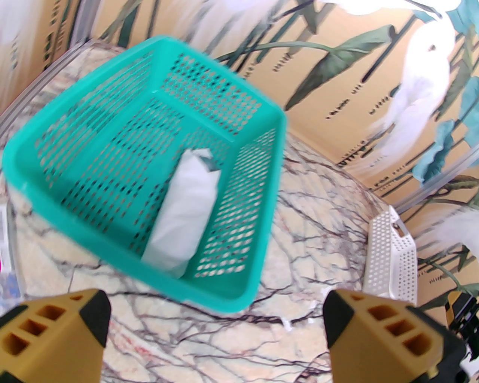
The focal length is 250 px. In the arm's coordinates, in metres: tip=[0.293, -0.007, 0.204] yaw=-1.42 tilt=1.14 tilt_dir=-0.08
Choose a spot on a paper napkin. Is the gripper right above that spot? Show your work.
Paper napkin: pixel (183, 224)
Going straight down, the gripper lands at: (126, 317)
Offset right in the picture ~ 0.052 m
Offset up in the picture ~ 0.115 m
Picture right, in the arm's axes = (cos(yaw), sin(yaw)) = (cos(-1.42), sin(-1.42)) = (0.150, -0.989)
Picture up, in the arm's axes = (-sin(yaw), cos(yaw)) = (0.989, 0.150)
Move = offset right * picture right + offset up * picture up = 0.052 * (0.150, -0.989) + 0.115 * (0.989, 0.150) = (0.122, -0.034) m
New position = tip + move = (0.293, -0.007) + (0.122, -0.034) = (0.415, -0.041) m
Distance to move = sqrt(0.122**2 + (-0.034)**2) = 0.127 m
Lined up (within 0.02 m)? 0.127 >= 0.02, so no
